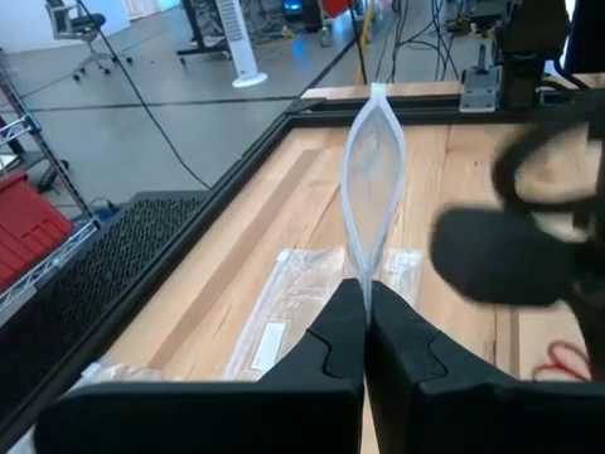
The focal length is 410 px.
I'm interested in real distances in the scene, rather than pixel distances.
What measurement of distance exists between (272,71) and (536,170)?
11.815 feet

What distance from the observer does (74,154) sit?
3.081 m

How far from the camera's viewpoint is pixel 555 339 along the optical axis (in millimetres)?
305

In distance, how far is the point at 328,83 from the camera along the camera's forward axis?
126.16 inches

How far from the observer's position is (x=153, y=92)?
3942mm

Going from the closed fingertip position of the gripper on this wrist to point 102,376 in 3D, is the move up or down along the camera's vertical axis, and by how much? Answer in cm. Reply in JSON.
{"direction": "down", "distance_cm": 11.3}

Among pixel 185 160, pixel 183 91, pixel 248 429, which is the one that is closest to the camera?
pixel 248 429

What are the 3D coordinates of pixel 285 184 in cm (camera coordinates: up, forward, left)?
(5.9, 58.0, 2.3)

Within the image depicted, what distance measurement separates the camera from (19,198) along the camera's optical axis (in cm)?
118.0

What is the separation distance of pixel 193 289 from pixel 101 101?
4051 mm

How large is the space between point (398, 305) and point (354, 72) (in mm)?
3458

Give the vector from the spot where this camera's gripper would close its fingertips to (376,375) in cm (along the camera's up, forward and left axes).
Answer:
(-1.0, -2.6, 0.1)

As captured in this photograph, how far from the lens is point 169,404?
35 millimetres

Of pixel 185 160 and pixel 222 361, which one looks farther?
pixel 185 160

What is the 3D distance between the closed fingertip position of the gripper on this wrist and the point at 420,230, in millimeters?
351

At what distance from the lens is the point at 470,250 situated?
0.508ft

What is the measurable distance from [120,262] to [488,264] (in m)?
0.751

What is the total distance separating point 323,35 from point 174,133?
5.987 ft

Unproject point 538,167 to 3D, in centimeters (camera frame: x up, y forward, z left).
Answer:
(7.4, 48.5, -29.1)

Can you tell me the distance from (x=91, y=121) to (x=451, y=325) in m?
3.964

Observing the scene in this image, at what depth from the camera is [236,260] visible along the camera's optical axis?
470mm

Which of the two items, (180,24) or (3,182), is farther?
(180,24)

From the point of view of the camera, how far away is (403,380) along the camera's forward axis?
0.210 feet

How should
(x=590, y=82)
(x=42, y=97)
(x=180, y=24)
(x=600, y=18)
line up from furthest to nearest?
1. (x=180, y=24)
2. (x=42, y=97)
3. (x=600, y=18)
4. (x=590, y=82)

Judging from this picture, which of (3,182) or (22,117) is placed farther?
(3,182)

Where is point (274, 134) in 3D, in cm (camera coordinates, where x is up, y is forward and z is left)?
(15.5, 69.1, 4.6)

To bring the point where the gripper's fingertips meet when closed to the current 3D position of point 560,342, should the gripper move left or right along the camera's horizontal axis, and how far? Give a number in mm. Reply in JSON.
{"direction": "right", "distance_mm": 183}
